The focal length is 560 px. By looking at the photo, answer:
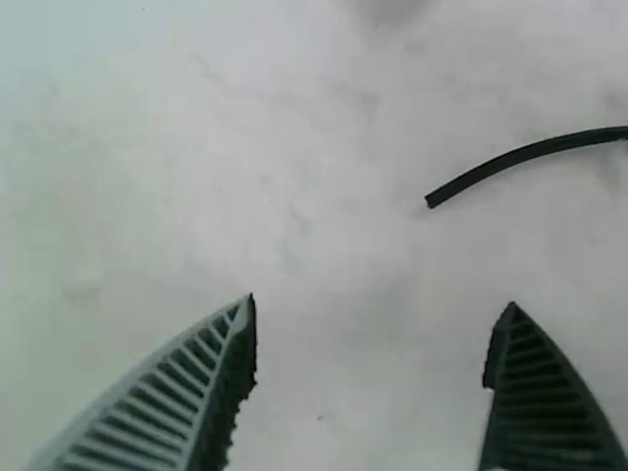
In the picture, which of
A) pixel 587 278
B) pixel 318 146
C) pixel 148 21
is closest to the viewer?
pixel 587 278

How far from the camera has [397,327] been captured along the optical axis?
0.529 ft

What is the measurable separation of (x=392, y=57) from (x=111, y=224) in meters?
0.107

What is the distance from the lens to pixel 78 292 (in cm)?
18.5

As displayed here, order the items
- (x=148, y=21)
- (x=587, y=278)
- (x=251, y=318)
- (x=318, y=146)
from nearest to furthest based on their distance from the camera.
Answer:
(x=251, y=318) < (x=587, y=278) < (x=318, y=146) < (x=148, y=21)

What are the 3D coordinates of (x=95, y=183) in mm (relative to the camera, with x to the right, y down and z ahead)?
(-75, -18, 190)

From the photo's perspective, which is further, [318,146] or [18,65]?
[18,65]

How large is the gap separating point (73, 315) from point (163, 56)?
93mm

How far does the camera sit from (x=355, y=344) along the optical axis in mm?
163

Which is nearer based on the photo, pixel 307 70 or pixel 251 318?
pixel 251 318

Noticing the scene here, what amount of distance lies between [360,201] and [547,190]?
5.2cm

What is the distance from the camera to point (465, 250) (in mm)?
160

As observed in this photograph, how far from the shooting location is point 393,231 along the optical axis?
16.6cm

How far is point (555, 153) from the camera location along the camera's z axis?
159mm

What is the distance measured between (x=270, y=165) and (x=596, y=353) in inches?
4.11

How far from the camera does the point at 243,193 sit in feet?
0.583

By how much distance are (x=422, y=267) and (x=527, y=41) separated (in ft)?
0.240

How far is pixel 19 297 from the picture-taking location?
18.9 centimetres

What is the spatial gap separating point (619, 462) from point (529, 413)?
1.5 centimetres

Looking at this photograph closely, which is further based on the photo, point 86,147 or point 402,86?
point 86,147

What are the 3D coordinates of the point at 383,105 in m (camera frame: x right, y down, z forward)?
(0.021, -0.040, 0.172)

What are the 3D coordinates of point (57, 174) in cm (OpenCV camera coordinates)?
(-9.0, -2.1, 19.4)

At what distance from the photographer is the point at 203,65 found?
0.188 meters
